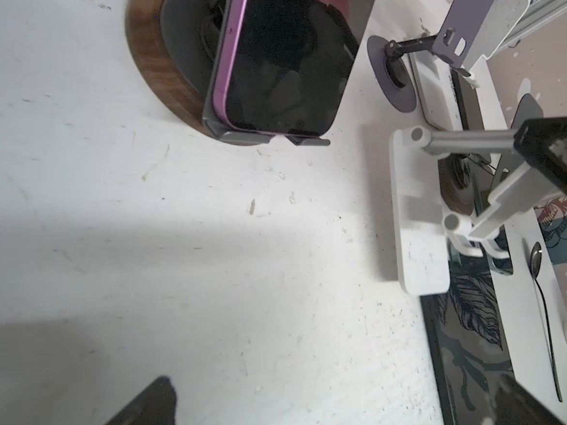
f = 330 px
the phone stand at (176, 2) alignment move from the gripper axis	76 millimetres to the left and 98 millimetres up.
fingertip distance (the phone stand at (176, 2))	174 millimetres.
